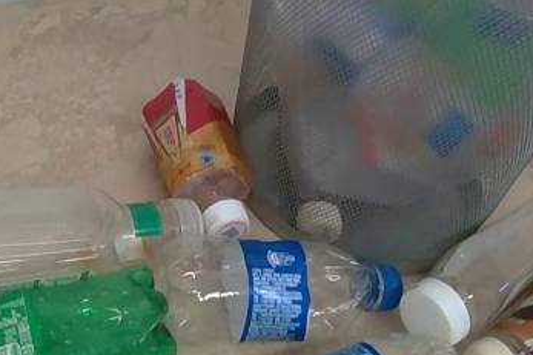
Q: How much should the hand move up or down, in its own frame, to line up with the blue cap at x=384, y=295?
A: 8.5 in down.
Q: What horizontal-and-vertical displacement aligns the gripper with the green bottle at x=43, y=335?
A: 3.9 in left, 6.8 in down.
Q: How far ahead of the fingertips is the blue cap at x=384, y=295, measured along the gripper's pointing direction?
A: Roughly 8.7 in.
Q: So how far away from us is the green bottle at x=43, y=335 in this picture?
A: Roughly 12.0 in.
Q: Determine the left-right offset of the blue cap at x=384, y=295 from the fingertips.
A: 3.8 in right.
